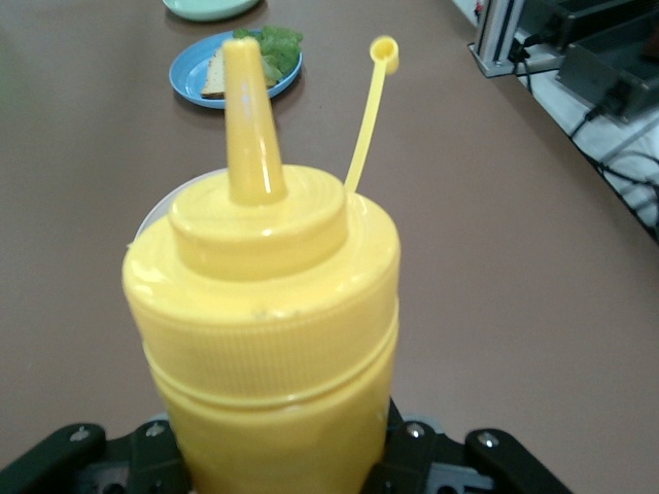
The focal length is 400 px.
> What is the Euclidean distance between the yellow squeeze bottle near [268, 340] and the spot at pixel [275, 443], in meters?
The 3D distance between the yellow squeeze bottle near [268, 340] and the spot at pixel [275, 443] comes to 0.026 m.
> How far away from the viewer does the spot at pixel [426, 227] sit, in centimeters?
The camera sees the spot at pixel [426, 227] at a depth of 41.7 cm.
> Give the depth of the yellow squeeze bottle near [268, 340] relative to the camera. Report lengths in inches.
From the viewpoint of this photo, the yellow squeeze bottle near [268, 340] is 2.6 in away.
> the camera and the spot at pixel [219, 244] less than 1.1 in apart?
No.
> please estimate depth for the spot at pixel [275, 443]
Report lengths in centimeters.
Looking through the camera, the spot at pixel [275, 443] is about 7.7 cm away.
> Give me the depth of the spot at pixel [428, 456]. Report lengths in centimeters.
In camera coordinates, the spot at pixel [428, 456] has a depth of 10.4 cm.
